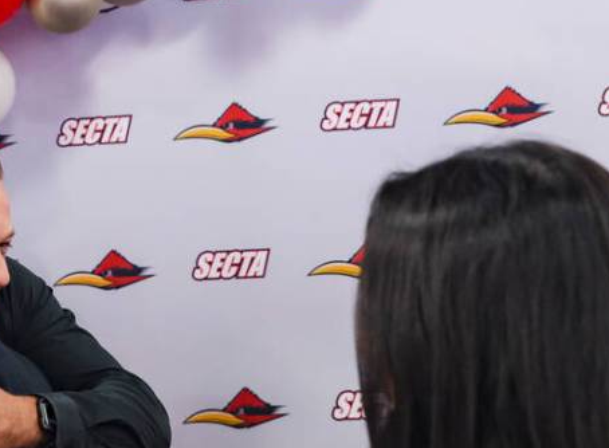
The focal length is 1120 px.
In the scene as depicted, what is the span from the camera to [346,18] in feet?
9.28

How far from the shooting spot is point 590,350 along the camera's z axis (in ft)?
2.72

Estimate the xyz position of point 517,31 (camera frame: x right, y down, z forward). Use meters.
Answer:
(0.50, -0.45, 2.80)

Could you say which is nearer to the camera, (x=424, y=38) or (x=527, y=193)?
(x=527, y=193)

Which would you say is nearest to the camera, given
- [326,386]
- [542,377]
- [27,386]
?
[542,377]

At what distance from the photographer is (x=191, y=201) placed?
9.28 feet

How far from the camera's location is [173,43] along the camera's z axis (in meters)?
2.84

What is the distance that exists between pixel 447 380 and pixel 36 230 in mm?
2161

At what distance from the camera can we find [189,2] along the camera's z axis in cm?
284

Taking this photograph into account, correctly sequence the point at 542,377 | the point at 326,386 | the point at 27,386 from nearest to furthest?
the point at 542,377
the point at 27,386
the point at 326,386

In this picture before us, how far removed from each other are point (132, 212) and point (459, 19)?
92 centimetres

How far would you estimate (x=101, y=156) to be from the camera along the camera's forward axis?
2848 millimetres

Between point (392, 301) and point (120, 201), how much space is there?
6.75 ft

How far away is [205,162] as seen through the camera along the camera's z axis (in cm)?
282

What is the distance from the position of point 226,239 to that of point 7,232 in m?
1.10

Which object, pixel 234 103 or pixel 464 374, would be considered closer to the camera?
pixel 464 374

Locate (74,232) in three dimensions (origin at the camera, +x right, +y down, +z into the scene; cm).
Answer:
(-59, 2, 284)

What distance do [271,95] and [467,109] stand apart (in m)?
0.47

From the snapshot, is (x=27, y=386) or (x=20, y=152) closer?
(x=27, y=386)

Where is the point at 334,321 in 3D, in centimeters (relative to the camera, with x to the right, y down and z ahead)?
(7, 24, 277)

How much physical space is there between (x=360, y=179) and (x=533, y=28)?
0.53m

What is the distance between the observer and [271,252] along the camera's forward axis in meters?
2.80

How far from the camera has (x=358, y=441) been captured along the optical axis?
9.04 feet
